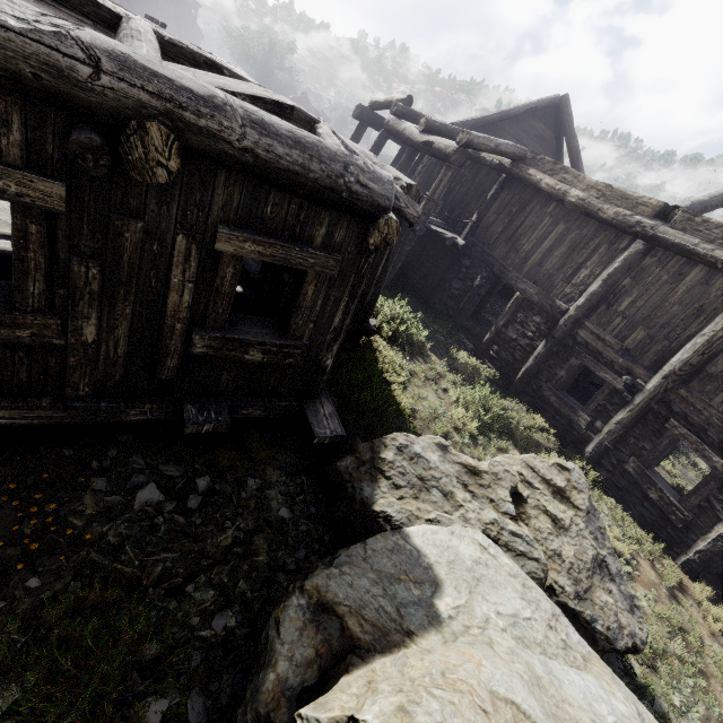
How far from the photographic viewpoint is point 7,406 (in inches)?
129

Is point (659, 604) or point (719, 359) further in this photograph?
point (719, 359)

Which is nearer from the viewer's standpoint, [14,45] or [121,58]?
[14,45]

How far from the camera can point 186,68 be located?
382 centimetres

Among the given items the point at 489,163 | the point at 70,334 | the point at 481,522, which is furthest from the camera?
the point at 489,163

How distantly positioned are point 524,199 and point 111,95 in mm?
11081

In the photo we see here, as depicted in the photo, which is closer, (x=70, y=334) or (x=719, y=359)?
(x=70, y=334)

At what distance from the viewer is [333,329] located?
4621 millimetres

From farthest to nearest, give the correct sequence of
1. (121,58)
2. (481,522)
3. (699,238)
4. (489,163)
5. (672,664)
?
(489,163) > (699,238) > (672,664) > (481,522) > (121,58)

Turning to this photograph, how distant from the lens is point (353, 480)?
14.6 ft

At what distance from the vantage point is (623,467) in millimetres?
8039

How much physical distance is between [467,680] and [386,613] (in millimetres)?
863

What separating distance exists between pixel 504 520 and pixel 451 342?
7.48 m

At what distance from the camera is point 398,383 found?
781 cm

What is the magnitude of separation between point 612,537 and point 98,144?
9.18 meters

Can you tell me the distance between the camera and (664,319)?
7820mm

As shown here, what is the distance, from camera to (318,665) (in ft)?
8.02

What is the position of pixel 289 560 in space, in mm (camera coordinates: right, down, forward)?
(-759, 2109, 3824)

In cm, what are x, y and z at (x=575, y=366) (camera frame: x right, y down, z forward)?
(536, 13, 905)

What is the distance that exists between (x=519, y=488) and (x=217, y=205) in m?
4.76

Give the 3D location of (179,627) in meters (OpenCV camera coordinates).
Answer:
(-1.53, 2.23, 3.03)

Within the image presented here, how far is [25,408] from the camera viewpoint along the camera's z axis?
336 centimetres

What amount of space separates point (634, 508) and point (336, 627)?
8.06m
